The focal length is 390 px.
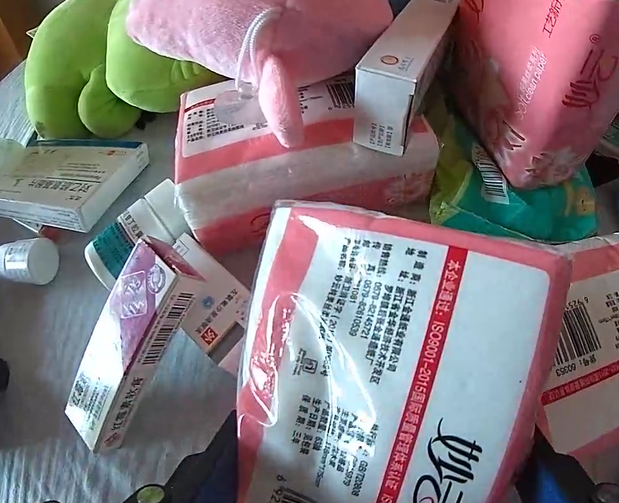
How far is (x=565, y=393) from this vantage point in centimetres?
10.6

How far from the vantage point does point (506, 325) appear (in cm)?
7.4

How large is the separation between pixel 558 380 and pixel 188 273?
0.460 feet

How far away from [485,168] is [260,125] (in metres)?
0.11

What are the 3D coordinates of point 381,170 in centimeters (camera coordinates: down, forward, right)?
(-3.7, 17.1, 3.1)

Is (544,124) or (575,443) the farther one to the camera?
(544,124)

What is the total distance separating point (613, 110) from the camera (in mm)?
122

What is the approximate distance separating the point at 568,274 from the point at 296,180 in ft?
0.39

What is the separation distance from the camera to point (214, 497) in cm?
7.7

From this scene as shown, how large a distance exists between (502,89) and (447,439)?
145 millimetres

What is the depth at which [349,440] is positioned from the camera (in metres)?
0.08

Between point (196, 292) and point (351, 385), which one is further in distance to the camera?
point (196, 292)

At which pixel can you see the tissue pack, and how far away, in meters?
(389, 410), 0.080 meters

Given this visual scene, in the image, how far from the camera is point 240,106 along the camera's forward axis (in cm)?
17.7

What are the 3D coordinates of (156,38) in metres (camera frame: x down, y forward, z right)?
(-0.095, 0.145, -0.070)

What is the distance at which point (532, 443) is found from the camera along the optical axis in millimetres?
75

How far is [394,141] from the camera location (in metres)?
0.15

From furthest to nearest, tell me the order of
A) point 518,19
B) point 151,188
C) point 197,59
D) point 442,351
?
point 151,188, point 197,59, point 518,19, point 442,351
